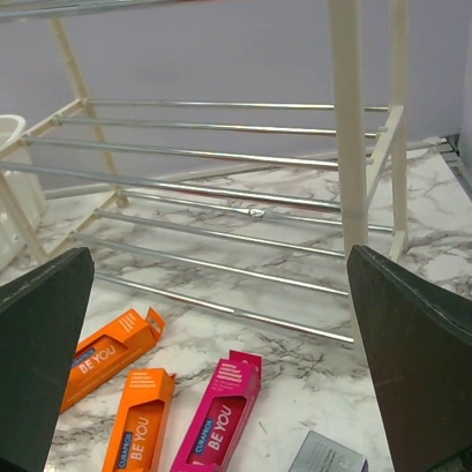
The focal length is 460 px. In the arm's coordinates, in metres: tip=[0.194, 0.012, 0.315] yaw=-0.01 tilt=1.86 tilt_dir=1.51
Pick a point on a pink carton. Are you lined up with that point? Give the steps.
Pink carton: at (222, 417)
Where the gripper would land if lowered vertically: below the picture
Gap right in the picture ≈ -0.058 m
Gap up in the picture ≈ 0.114 m
Picture right, in the arm's axes = (cos(yaw), sin(yaw)) = (cos(-0.01), sin(-0.01)) = (1.000, -0.010)
Picture up, in the arm's axes = (-sin(yaw), cos(yaw)) = (0.010, 1.000)
Move = gap right × picture right + gap up × picture up = -0.058 × (1.000, -0.010) + 0.114 × (0.010, 1.000) = (-0.057, 0.115) m
Target = tip + move = (0.194, 0.012) + (-0.057, 0.115) = (0.137, 0.127) m
Distance to move = √((-0.057)² + 0.115²) = 0.128 m
Lined up (within 0.02 m)? 0.128 ≥ 0.02, so no
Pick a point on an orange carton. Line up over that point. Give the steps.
Orange carton: at (129, 336)
Where the gripper would land if lowered vertically: below the picture
Gap right in the picture ≈ -0.161 m
Gap up in the picture ≈ 0.213 m
Picture right, in the arm's axes = (cos(yaw), sin(yaw)) = (cos(-0.01), sin(-0.01)) = (1.000, -0.010)
Picture up, in the arm's axes = (-sin(yaw), cos(yaw)) = (0.010, 1.000)
Move = gap right × picture right + gap up × picture up = -0.161 × (1.000, -0.010) + 0.213 × (0.010, 1.000) = (-0.159, 0.215) m
Target = tip + move = (0.194, 0.012) + (-0.159, 0.215) = (0.035, 0.227) m
Distance to move = √((-0.159)² + 0.215²) = 0.267 m
Lined up before moving (within 0.02 m)? 0.267 ≥ 0.02, so no
